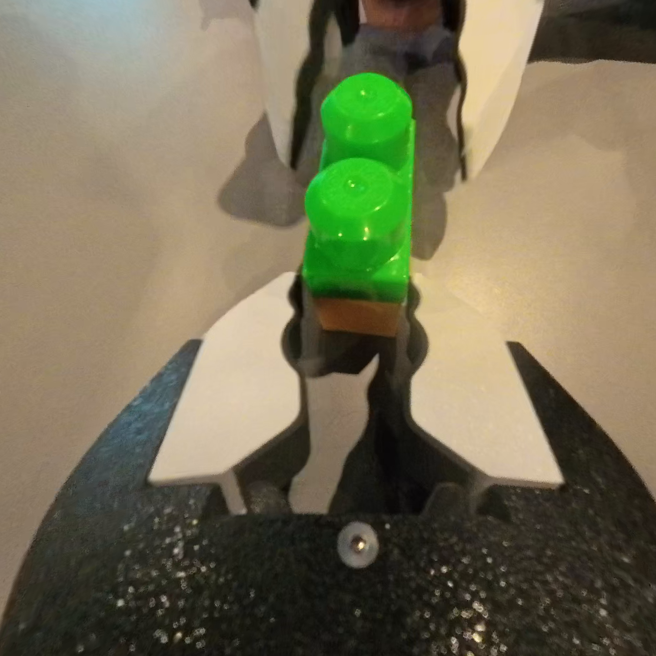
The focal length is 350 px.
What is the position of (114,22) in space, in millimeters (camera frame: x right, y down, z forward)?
(-147, -213, 239)

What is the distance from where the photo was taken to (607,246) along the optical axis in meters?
0.154

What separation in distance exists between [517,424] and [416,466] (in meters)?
0.023

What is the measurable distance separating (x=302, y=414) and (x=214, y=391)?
0.021m

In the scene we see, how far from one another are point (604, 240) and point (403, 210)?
13.0cm

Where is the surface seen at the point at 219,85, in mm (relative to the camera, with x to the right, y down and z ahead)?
(-66, -151, 211)

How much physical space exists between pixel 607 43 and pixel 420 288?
23.0 cm

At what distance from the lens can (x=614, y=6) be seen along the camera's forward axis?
19.9 centimetres

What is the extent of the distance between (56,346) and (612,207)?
27.1 centimetres

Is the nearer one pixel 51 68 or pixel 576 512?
pixel 576 512

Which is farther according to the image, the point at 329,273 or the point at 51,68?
the point at 51,68

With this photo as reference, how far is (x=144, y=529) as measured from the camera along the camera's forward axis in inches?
2.35

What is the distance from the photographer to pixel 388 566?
0.050m

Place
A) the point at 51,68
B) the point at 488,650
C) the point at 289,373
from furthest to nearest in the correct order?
1. the point at 51,68
2. the point at 289,373
3. the point at 488,650

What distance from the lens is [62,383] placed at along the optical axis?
6.42 inches

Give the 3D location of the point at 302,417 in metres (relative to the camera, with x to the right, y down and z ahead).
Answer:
(-0.005, 0.018, 0.075)

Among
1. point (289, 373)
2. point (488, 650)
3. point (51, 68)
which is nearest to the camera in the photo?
point (488, 650)

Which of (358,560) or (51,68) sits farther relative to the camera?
(51,68)

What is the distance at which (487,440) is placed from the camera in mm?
68

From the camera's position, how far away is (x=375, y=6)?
159 mm

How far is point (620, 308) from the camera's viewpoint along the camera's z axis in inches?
5.70

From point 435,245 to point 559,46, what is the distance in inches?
6.51

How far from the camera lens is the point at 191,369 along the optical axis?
0.288 feet
